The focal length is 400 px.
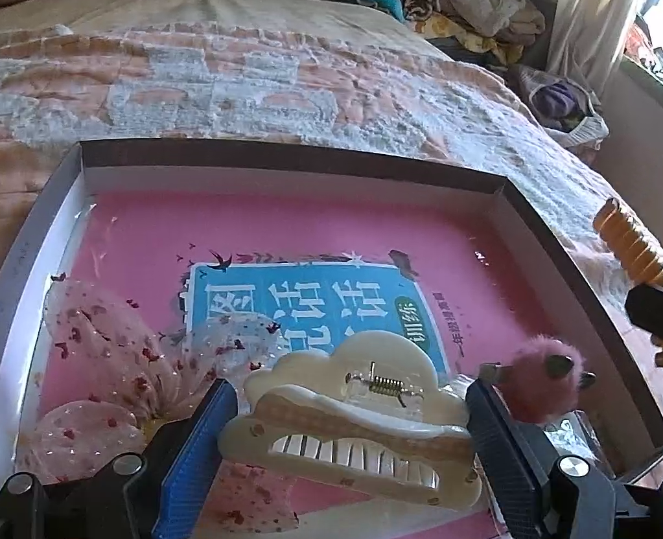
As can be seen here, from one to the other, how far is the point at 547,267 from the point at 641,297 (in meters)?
0.117

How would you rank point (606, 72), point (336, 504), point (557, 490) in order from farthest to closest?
point (606, 72)
point (336, 504)
point (557, 490)

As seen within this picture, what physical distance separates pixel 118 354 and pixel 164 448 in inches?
2.21

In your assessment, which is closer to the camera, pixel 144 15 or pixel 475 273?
pixel 475 273

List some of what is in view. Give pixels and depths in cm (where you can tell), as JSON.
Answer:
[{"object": "orange-and-white quilt", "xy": [26, 95]}, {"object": "shallow cardboard box", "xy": [550, 262], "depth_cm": 23.7}, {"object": "blue title panel", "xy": [311, 302], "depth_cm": 19.5}, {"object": "pink gauzy bow hair accessory", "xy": [104, 368], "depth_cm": 11.7}]

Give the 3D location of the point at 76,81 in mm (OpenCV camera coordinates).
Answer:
(-254, -189, 306)

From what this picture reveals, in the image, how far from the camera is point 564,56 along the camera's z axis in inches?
52.80

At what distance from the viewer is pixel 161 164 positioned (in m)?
0.220

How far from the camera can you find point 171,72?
357mm

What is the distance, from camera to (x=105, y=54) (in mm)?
358

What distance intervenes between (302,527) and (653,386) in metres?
0.269

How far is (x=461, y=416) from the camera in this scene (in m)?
0.107

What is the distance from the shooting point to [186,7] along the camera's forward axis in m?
0.609

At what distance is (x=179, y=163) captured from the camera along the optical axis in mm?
223

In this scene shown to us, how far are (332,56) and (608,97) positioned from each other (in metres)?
1.532

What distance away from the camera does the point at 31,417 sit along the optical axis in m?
0.120

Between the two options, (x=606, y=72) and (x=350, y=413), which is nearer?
(x=350, y=413)

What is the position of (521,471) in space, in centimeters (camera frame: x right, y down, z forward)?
(4.0, 4.2, 6.9)
